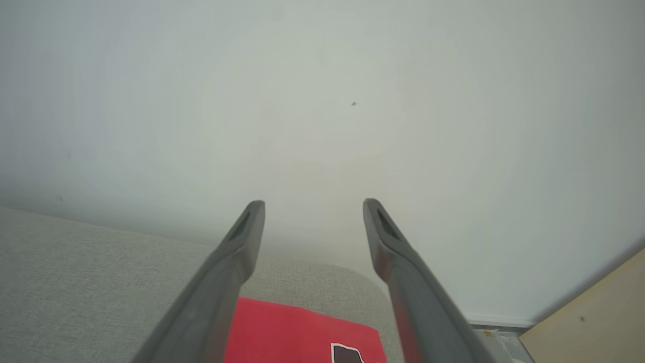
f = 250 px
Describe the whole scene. Two dark gripper fingers reach up from the bottom of the view toward a plain, pale wall. Below the wall is a grey, fabric-like surface with a bright red item on it that has a black patch edged in white. A light wood-coloured panel shows at the lower right.
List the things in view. Gripper fingers, pale wall, grey surface, red item, light wood-coloured panel
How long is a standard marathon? A standard marathon is about 42.2 kilometres long.
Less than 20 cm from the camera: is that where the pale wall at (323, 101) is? no
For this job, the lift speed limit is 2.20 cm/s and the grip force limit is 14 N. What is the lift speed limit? The lift speed limit is 2.20 cm/s.
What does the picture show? It shows a gripper's two fingers in front of a pale wall, with a red item on a grey surface below.
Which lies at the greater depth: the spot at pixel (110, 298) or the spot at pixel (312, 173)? spot at pixel (312, 173)
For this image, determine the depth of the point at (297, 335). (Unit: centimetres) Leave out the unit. 23.0
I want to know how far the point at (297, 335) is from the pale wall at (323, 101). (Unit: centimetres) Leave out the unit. 29.1
